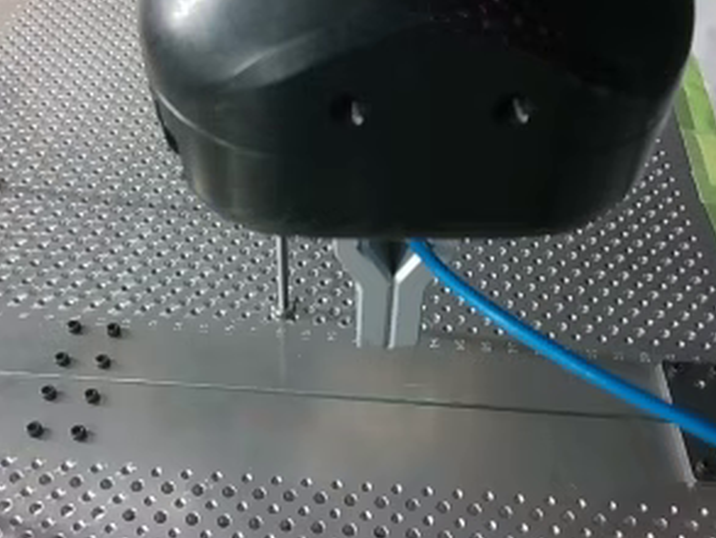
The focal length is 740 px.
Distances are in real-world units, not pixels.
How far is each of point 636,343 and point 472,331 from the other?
0.13 meters

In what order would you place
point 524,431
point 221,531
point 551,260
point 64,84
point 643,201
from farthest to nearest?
point 64,84
point 643,201
point 551,260
point 524,431
point 221,531

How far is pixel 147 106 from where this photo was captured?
76.8 centimetres

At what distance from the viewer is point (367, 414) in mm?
529

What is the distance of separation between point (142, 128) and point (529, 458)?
0.49 metres

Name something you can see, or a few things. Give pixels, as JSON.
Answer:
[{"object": "blue cable", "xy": [587, 365]}]

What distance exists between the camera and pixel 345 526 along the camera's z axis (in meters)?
0.47

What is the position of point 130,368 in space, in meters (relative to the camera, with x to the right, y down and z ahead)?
(-0.168, 0.073, 0.543)

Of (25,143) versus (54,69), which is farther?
(54,69)

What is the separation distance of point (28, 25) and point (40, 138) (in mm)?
220

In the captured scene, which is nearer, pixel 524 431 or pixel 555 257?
pixel 524 431

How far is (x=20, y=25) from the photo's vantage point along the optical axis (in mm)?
860

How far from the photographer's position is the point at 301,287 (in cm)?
60.8

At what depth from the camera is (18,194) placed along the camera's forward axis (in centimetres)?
66.5

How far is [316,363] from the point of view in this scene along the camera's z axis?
0.56 metres

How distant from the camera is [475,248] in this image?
0.65m

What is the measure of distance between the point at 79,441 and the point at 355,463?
0.620ft

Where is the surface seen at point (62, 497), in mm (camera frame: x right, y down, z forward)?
(-190, 147, 471)
